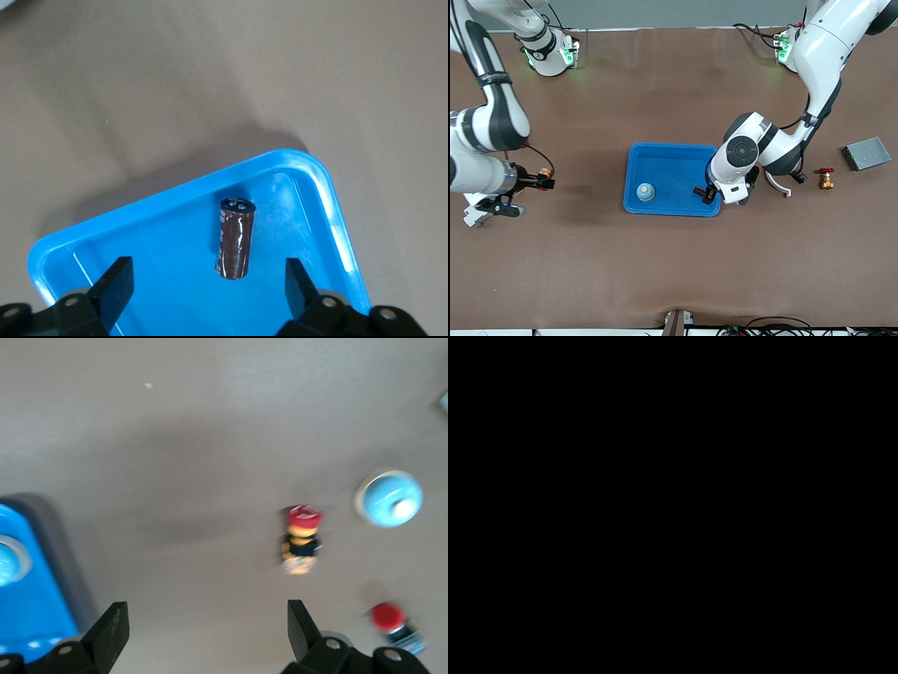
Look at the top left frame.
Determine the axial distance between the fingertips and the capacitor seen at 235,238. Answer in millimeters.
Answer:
48
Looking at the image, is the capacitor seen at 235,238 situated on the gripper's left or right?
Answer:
right
